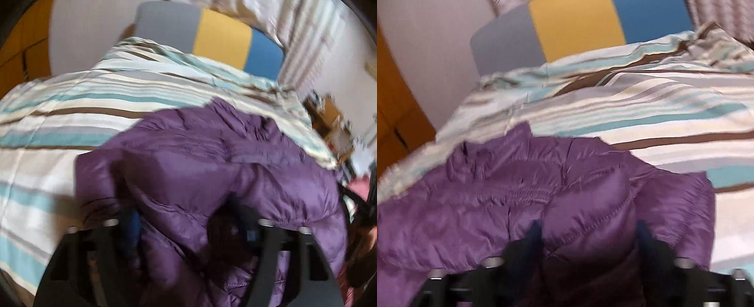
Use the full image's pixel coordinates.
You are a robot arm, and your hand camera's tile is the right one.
closer one (the striped duvet @ (733, 159), the surface at (595, 10)):
striped duvet @ (733, 159)
estimated depth of the surface at (653, 96) (metres):
0.32
the surface at (662, 131) depth (from camera) (metres):
0.26
distance camera to the surface at (750, 258) (metres):
0.09
the surface at (753, 218) observed depth (metres):
0.12
sensor-to-surface at (551, 40) distance (metres):
0.87
the surface at (523, 33) observed depth (metres):
0.87
